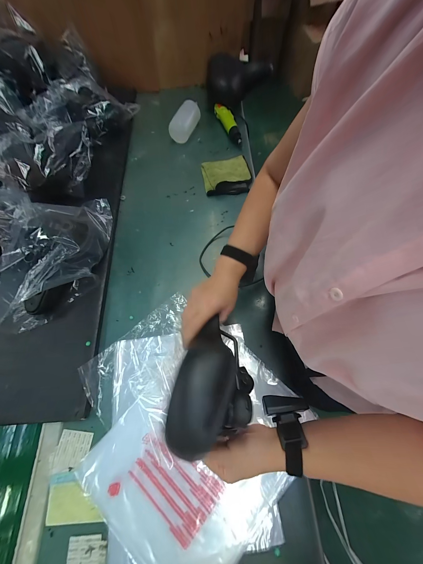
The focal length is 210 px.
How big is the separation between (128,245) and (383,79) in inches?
23.15

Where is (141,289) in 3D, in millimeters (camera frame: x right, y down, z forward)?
(-183, 19, 545)

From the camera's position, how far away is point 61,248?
441 mm

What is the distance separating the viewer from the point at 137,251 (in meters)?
0.594

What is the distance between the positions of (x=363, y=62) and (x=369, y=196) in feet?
0.313

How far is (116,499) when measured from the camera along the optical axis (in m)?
0.389

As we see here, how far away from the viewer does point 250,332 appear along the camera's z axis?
50.8 cm

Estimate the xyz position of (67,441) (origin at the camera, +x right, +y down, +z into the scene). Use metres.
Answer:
(-0.294, 0.325, 0.424)

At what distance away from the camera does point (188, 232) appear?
616 millimetres

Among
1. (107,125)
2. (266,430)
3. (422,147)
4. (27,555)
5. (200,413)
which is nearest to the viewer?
(422,147)

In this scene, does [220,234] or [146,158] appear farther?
[146,158]

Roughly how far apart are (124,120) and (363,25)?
840 mm

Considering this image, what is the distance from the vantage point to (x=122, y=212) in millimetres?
654

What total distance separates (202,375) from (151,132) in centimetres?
90.2

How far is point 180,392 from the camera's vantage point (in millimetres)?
240

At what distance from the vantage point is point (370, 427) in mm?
266

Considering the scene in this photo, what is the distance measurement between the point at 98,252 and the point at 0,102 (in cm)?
58.9

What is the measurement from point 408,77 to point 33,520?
2.494 ft

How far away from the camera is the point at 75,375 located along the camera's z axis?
0.452 m

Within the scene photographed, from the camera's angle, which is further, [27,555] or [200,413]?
[27,555]

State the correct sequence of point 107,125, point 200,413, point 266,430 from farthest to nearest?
1. point 107,125
2. point 266,430
3. point 200,413

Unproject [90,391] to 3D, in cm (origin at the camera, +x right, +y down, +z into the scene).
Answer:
(-26.0, 23.3, 44.5)

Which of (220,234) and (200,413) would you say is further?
(220,234)
